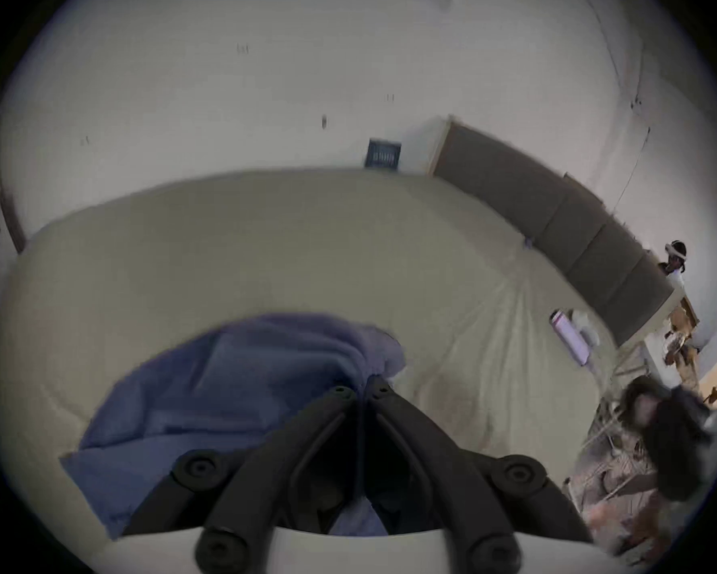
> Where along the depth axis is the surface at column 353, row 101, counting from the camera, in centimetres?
70.2
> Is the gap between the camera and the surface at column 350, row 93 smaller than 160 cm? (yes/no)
yes
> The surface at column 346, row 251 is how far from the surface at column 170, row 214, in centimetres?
45.2
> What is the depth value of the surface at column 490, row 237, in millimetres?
607
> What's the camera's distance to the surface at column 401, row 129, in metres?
0.875
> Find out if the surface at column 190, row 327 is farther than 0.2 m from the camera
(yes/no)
yes
